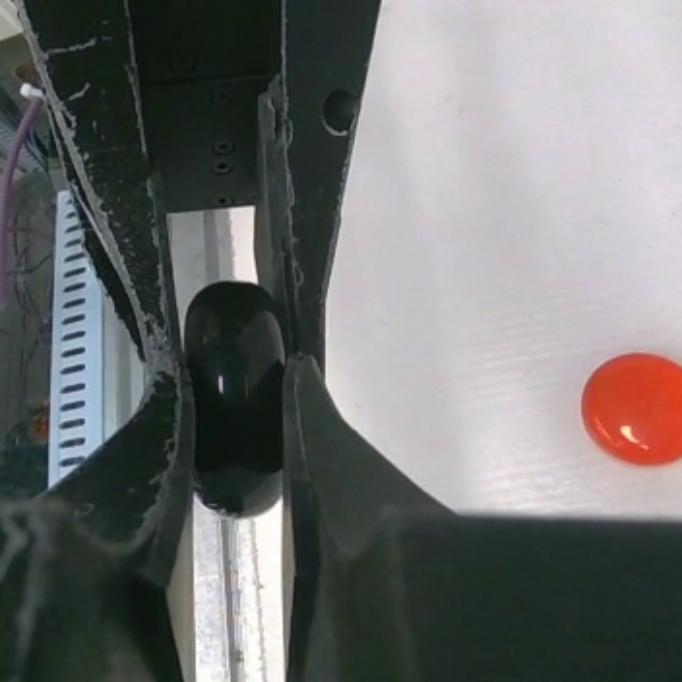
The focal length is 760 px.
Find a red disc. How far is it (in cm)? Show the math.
Position in the image: (644, 405)
Edges: (644, 353), (644, 464)
Span in pixels = 464 − 353 = 111 px
Real span ≈ 4.7 cm
Distance = focal length × real span / span in pixels = 760 × 4.7 / 111 = 32.2 cm
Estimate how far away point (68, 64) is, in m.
0.145
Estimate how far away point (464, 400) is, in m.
0.369
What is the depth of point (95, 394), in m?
0.452
